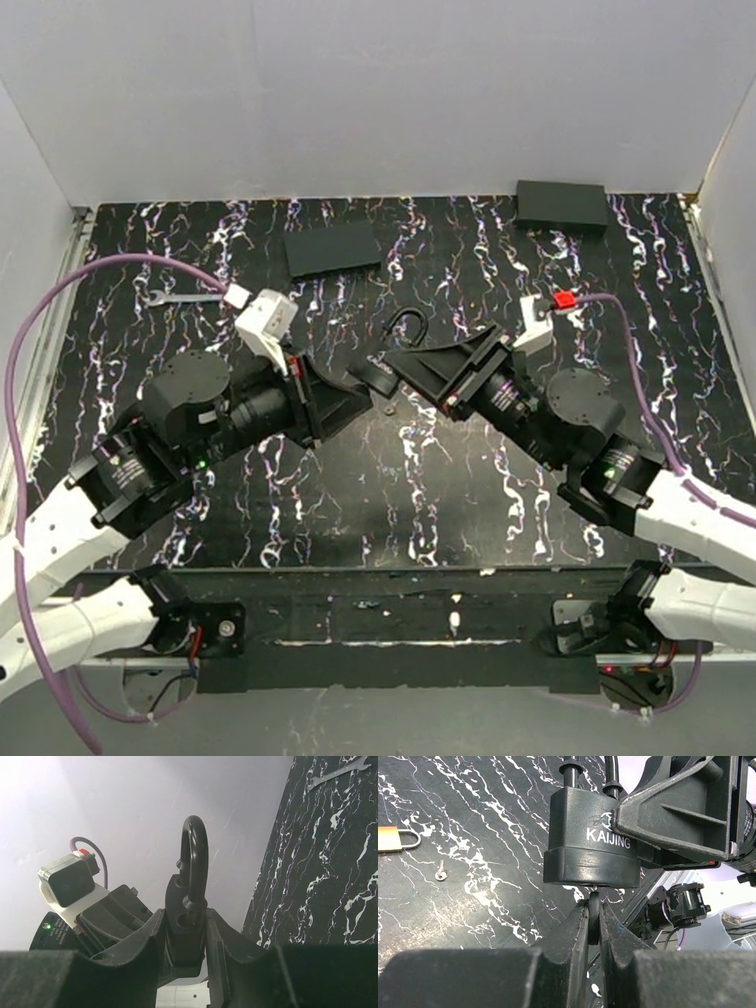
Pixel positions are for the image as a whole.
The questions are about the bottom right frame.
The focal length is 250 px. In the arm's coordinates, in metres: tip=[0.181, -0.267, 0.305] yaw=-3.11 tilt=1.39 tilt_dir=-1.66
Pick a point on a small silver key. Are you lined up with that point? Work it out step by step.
Small silver key: at (441, 870)
Where the gripper would land if lowered straight down: (593, 906)
Gap right in the image ≈ -0.088 m
Gap up in the image ≈ 0.128 m
Image right, in the arm's axes = (cos(yaw), sin(yaw)) = (cos(-3.11), sin(-3.11)) = (-1.000, -0.032)
Image up, in the arm's axes = (-sin(yaw), cos(yaw)) = (0.032, -1.000)
Move = gap right * image right + gap up * image up = -0.088 * (-1.000, -0.032) + 0.128 * (0.032, -1.000) = (0.092, -0.125) m
Goal = tip + move = (0.181, -0.267) + (0.092, -0.125) = (0.273, -0.392) m
Length of the move = sqrt(0.092^2 + (-0.125)^2) = 0.155 m
Lined up (within 0.02 m)? 0.155 >= 0.02, so no
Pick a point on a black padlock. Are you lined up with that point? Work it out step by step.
Black padlock: at (588, 846)
Where the gripper would land if lowered straight down: (593, 906)
Gap right in the image ≈ -0.025 m
Gap up in the image ≈ 0.016 m
Image right, in the arm's axes = (cos(yaw), sin(yaw)) = (cos(-3.11), sin(-3.11)) = (-1.000, -0.032)
Image up, in the arm's axes = (-sin(yaw), cos(yaw)) = (0.032, -1.000)
Move = gap right * image right + gap up * image up = -0.025 * (-1.000, -0.032) + 0.016 * (0.032, -1.000) = (0.026, -0.015) m
Goal = tip + move = (0.181, -0.267) + (0.026, -0.015) = (0.207, -0.282) m
Length of the move = sqrt(0.026^2 + (-0.015)^2) = 0.030 m
Lined up (within 0.02 m)? 0.030 >= 0.02, so no
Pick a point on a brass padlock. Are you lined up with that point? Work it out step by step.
Brass padlock: at (390, 839)
Where the gripper would land if lowered straight down: (593, 906)
Gap right in the image ≈ -0.158 m
Gap up in the image ≈ 0.153 m
Image right, in the arm's axes = (cos(yaw), sin(yaw)) = (cos(-3.11), sin(-3.11)) = (-1.000, -0.032)
Image up, in the arm's axes = (-sin(yaw), cos(yaw)) = (0.032, -1.000)
Move = gap right * image right + gap up * image up = -0.158 * (-1.000, -0.032) + 0.153 * (0.032, -1.000) = (0.163, -0.148) m
Goal = tip + move = (0.181, -0.267) + (0.163, -0.148) = (0.344, -0.415) m
Length of the move = sqrt(0.163^2 + (-0.148)^2) = 0.220 m
Lined up (within 0.02 m)? 0.220 >= 0.02, so no
